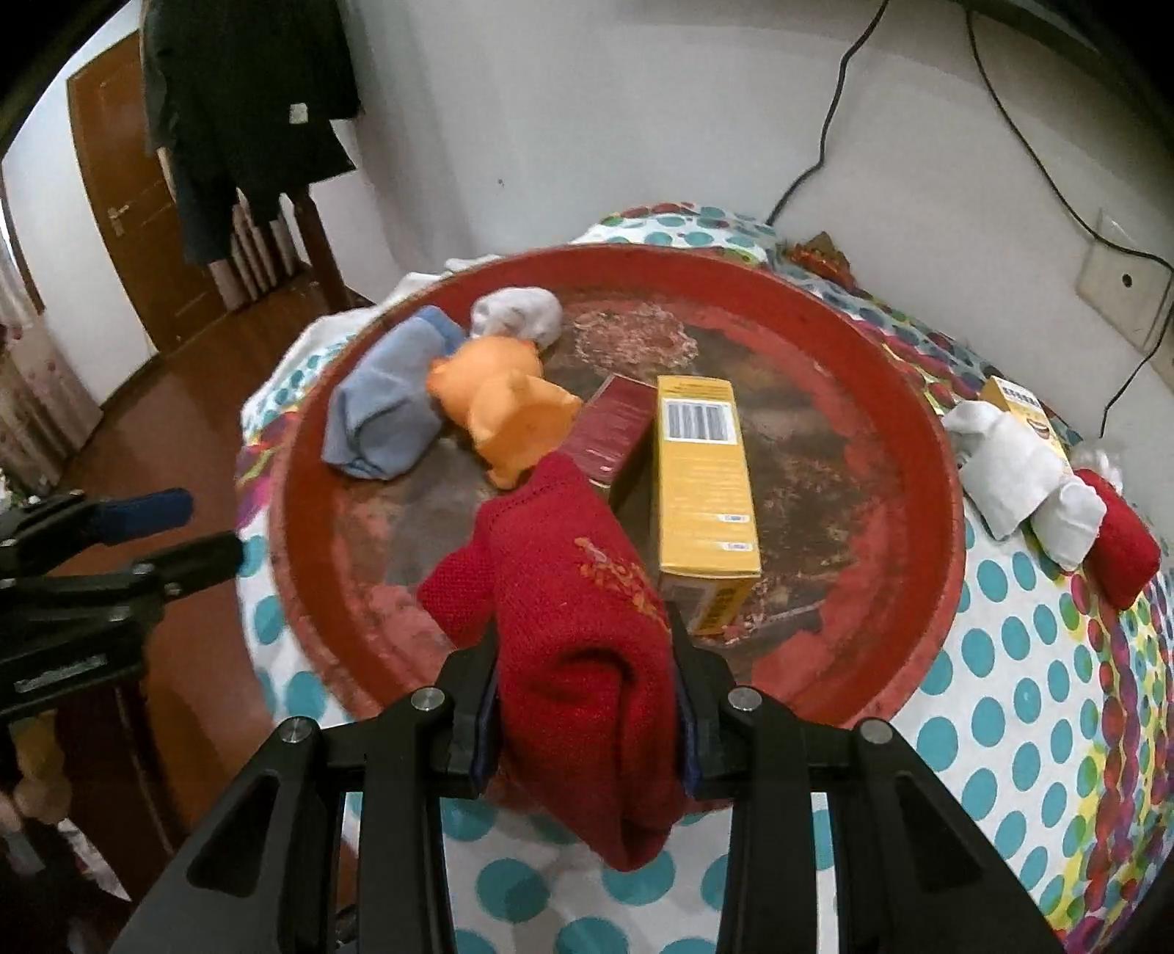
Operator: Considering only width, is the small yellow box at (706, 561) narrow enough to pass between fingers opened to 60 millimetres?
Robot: Yes
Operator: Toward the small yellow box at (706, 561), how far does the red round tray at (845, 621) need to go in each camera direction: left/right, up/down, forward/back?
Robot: Left 73 millimetres, up 33 millimetres, back 35 millimetres
